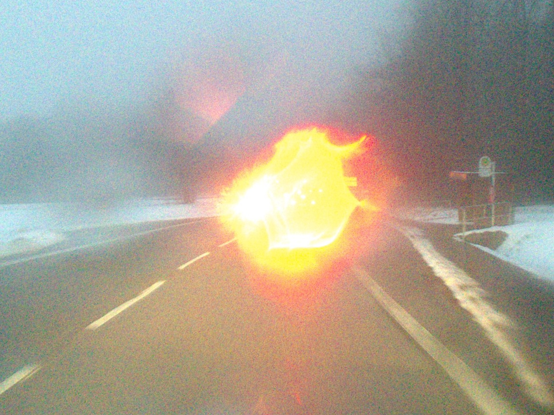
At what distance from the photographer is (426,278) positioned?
14.2 meters

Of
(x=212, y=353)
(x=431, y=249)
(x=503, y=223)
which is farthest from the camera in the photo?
(x=503, y=223)

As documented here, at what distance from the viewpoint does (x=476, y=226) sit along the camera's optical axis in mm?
31301

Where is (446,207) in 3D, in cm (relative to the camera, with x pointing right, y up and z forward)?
(1242, 3, 5112)

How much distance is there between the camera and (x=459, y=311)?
985 centimetres

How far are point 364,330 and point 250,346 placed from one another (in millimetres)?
1811

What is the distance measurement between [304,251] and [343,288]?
7341 mm

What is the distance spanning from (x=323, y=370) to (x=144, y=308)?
11.4ft

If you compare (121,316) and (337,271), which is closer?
(121,316)

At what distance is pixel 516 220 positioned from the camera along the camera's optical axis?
3109 centimetres

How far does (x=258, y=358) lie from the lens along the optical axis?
662 centimetres

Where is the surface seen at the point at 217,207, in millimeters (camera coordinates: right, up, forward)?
(-4648, 8, 54512)

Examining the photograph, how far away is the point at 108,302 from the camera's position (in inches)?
368

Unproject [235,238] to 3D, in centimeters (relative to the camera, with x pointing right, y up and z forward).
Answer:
(-142, -101, 2363)

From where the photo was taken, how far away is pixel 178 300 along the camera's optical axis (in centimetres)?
982

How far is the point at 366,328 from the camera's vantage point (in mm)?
8312

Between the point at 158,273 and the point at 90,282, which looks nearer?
the point at 90,282

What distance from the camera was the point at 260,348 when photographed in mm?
6934

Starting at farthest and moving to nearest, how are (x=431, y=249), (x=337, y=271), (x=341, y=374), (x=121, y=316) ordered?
(x=431, y=249) > (x=337, y=271) > (x=121, y=316) > (x=341, y=374)

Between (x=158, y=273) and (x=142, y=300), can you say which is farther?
(x=158, y=273)

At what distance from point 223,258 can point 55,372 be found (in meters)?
10.3

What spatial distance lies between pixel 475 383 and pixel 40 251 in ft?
44.2

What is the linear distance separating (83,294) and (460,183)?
27.5 meters
